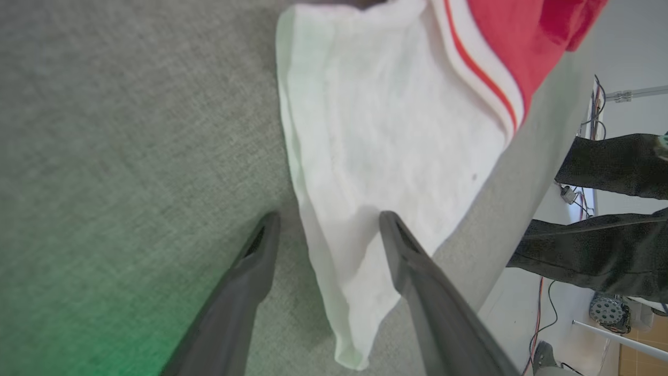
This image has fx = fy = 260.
Operator: Give me the depth of the spot at pixel (266, 115). A rough figure will do. Reply in plain English.
Robot: Depth: 8 centimetres.
Operator: distance from camera to the spot at pixel (135, 332)? A rough figure will do. Reply in plain English.
Robot: The camera is 7 centimetres from the spot at pixel (135, 332).
Operator: What depth does the camera see the spot at pixel (36, 186) at? A rough figure will do. Reply in plain English.
Robot: Roughly 5 centimetres from the viewpoint.
